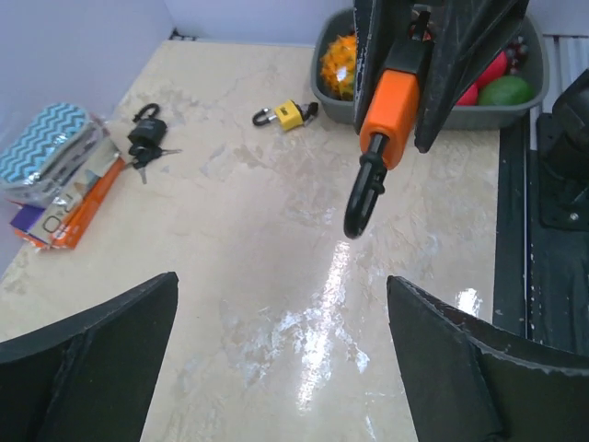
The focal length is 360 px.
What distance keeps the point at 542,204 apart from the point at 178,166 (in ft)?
1.820

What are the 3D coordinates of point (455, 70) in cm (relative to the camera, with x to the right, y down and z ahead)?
(6.3, -6.3, 14.5)

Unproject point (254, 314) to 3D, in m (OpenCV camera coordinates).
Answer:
(-0.060, 0.118, 0.467)

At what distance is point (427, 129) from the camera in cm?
16.1

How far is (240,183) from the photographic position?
1.883ft

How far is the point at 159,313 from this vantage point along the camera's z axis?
0.129m

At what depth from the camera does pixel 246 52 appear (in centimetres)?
73.7

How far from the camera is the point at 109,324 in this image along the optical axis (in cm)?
9.6

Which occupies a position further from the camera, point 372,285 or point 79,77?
point 79,77

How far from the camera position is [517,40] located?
579 mm

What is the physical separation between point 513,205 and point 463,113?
0.148m

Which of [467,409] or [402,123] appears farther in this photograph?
[402,123]

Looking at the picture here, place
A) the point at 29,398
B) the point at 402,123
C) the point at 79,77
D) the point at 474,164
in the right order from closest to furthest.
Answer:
the point at 29,398 → the point at 402,123 → the point at 474,164 → the point at 79,77

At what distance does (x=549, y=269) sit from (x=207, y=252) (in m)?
0.451

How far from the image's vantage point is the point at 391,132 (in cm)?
14.5

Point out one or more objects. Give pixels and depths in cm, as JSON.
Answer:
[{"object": "yellow padlock", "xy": [289, 114], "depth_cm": 59.4}]

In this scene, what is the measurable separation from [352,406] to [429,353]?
0.348 meters

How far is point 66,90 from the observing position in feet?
1.998
